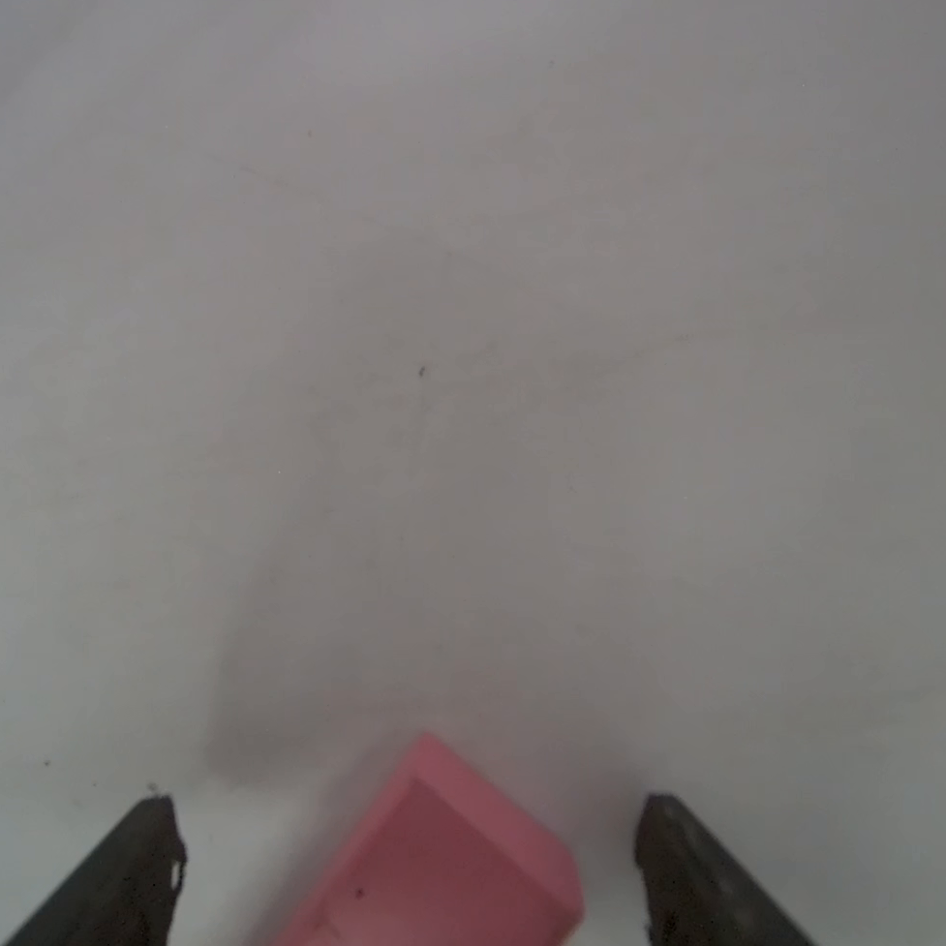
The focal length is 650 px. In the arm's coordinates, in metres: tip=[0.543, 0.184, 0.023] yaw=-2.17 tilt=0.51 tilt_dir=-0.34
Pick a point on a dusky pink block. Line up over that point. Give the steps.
Dusky pink block: pixel (427, 930)
Going straight down, the gripper lands at: (405, 844)
Gap right in the image ≈ 0.004 m
Gap up in the image ≈ -0.007 m
Image right, in the arm's axes = (cos(yaw), sin(yaw)) = (cos(-2.17), sin(-2.17)) = (-0.564, -0.826)
Image up, in the arm's axes = (-sin(yaw), cos(yaw)) = (0.826, -0.564)
Move = gap right × image right + gap up × image up = 0.004 × (-0.564, -0.826) + (-0.007) × (0.826, -0.564) = (-0.008, 0.001) m
New position = tip + move = (0.543, 0.184) + (-0.008, 0.001) = (0.535, 0.185) m
Length of the move = √((-0.008)² + 0.001²) = 0.008 m
Lined up to begin with (within 0.02 m)? 0.008 < 0.02, so yes
